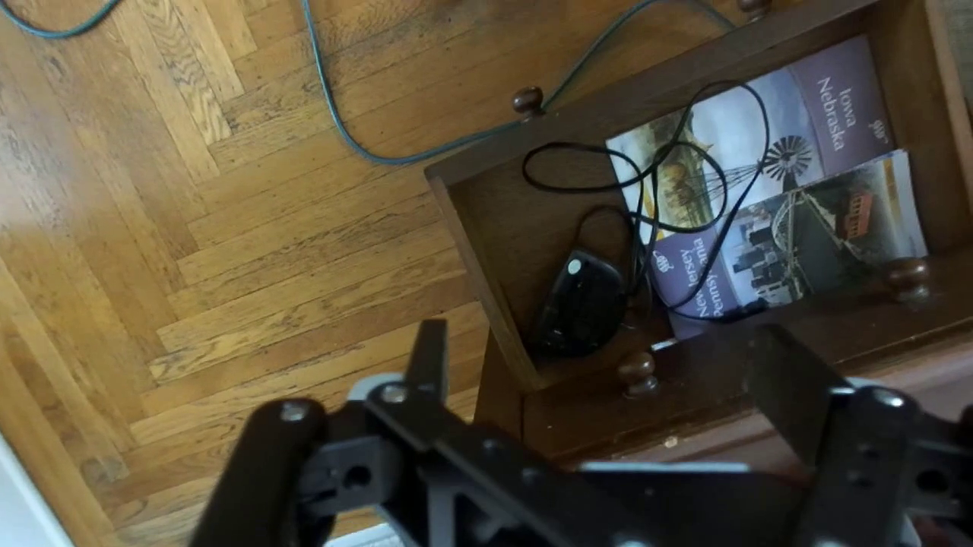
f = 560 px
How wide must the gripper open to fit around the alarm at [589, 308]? 0.067 m.
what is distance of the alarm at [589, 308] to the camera 0.476 m.
